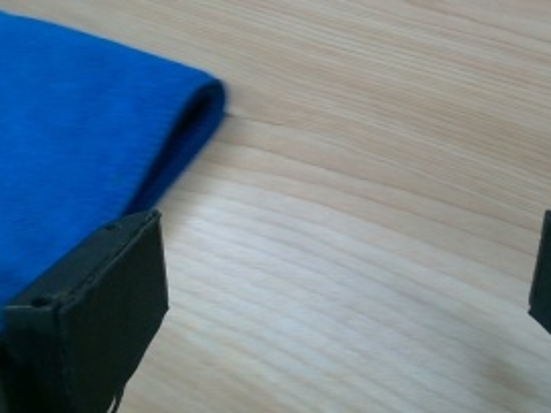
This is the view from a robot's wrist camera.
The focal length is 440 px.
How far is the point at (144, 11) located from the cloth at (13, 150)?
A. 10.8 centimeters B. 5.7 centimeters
A

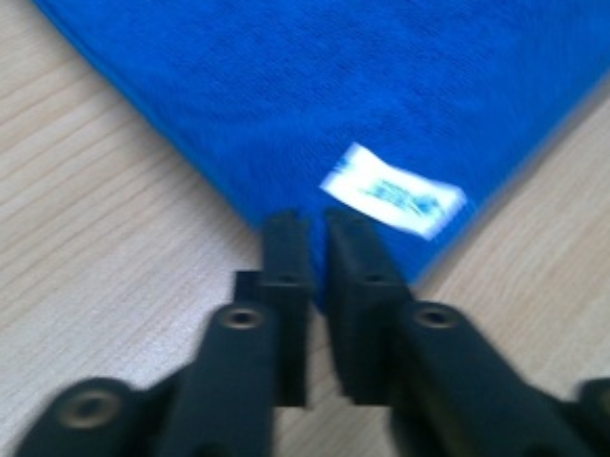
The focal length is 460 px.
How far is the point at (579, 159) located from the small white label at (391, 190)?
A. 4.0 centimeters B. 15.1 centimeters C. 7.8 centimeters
C

